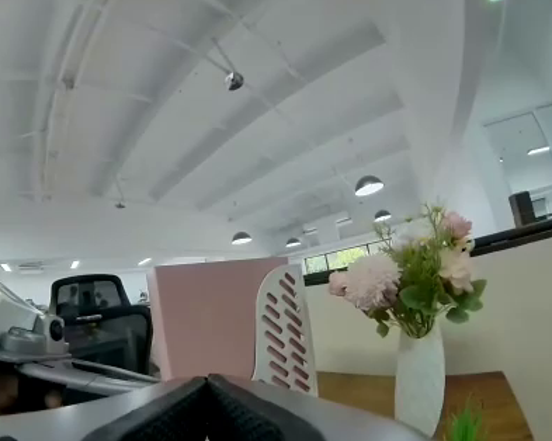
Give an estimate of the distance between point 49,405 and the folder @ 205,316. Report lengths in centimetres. ~19.5 cm
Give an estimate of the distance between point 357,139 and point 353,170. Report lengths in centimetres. ~90.0 cm
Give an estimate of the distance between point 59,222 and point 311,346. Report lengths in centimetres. ~480.5 cm
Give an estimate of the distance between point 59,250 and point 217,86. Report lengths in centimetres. ~399.5 cm
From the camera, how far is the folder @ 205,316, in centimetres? ~23.3 cm
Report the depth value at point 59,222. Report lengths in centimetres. ~276.1 cm
